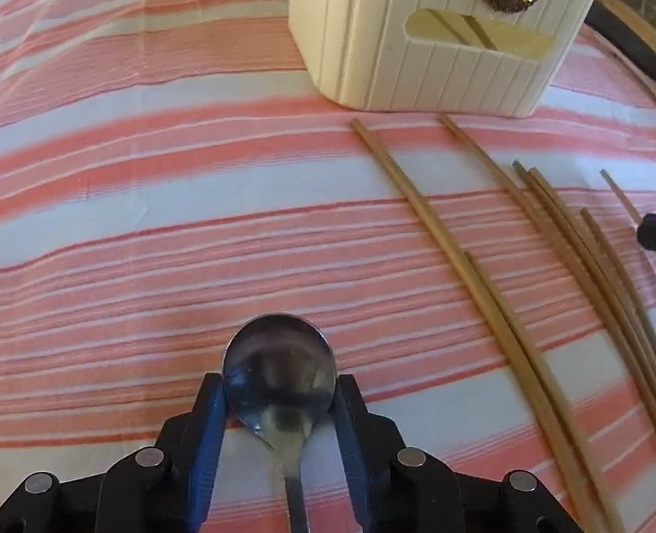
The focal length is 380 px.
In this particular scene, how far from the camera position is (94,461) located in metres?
0.099

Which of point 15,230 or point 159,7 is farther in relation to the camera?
point 159,7

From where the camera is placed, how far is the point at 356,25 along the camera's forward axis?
15.0 cm

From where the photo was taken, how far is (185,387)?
0.386 ft

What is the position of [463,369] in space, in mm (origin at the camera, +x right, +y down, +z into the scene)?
(52, 38, 134)

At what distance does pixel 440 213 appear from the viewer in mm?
167

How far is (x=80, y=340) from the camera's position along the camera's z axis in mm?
118

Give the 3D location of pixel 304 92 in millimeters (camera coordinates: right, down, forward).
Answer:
(-11, -97, 195)

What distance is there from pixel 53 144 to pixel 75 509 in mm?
186

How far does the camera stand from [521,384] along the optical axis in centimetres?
13.3

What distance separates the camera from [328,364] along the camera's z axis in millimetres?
110

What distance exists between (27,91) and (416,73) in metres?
0.251

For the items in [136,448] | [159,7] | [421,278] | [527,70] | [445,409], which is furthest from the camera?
[159,7]

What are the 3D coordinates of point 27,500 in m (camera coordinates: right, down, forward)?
(-0.063, 0.050, 0.050)

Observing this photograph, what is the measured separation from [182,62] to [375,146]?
132 millimetres

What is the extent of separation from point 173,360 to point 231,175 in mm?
84

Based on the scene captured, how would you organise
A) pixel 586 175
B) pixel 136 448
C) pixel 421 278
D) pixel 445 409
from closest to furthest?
1. pixel 136 448
2. pixel 445 409
3. pixel 421 278
4. pixel 586 175

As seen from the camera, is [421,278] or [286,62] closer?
[421,278]

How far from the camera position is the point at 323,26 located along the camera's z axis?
16.6 cm

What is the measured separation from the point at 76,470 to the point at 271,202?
13.1cm

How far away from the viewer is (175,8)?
9.36 inches

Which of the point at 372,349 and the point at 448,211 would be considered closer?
the point at 372,349

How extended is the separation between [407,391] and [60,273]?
0.477ft
